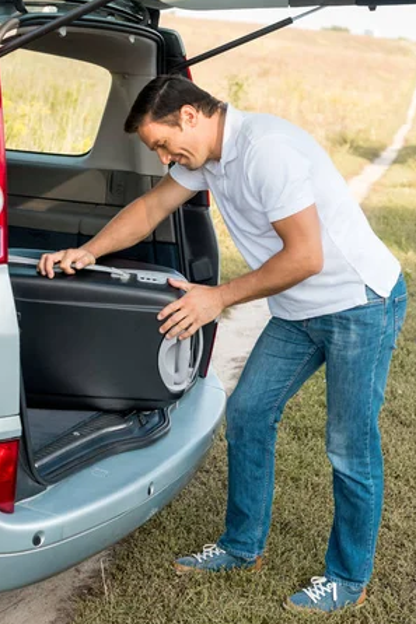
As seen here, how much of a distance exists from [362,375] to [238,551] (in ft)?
2.54

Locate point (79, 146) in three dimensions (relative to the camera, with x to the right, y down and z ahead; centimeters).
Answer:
(-57, -73, 502)

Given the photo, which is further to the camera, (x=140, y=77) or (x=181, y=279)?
(x=140, y=77)

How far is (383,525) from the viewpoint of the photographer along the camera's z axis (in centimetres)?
417

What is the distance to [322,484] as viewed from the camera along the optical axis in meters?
4.46

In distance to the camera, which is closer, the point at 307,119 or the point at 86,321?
the point at 86,321

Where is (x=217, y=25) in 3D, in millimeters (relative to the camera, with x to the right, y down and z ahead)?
(525, -15375, 61049)

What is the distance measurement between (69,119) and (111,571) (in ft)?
12.7

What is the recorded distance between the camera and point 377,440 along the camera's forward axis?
11.6ft

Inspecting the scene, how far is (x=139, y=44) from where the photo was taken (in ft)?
13.6

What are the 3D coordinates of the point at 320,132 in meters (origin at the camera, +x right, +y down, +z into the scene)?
(1.98, -3.18, 20.10)

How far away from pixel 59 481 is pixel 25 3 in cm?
148

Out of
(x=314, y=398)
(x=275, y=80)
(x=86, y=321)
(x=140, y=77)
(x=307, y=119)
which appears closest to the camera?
(x=86, y=321)

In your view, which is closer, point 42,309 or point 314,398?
point 42,309

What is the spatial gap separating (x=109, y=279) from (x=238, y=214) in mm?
431

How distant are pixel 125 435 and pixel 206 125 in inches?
37.4

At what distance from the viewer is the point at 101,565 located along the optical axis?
3.69 metres

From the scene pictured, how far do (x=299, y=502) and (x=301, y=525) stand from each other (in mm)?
186

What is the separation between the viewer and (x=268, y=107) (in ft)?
71.8

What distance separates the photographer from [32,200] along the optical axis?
4.55 meters

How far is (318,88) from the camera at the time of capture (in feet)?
106

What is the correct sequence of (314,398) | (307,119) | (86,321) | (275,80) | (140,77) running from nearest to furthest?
(86,321) < (140,77) < (314,398) < (307,119) < (275,80)

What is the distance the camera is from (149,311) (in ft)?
10.9
